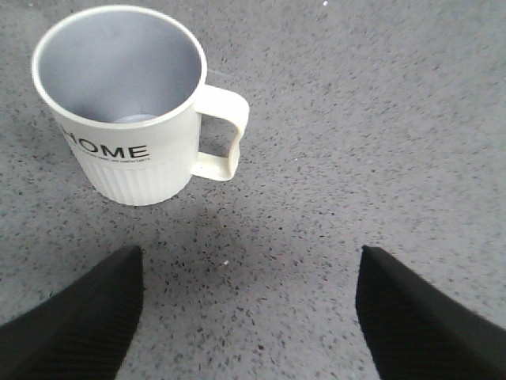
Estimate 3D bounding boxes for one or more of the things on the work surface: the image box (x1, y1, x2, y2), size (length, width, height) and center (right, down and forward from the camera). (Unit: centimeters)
white mug: [32, 6, 249, 205]; [9.6, 8.3, 9.6]; [-6.5, -4.5, 24.0] cm

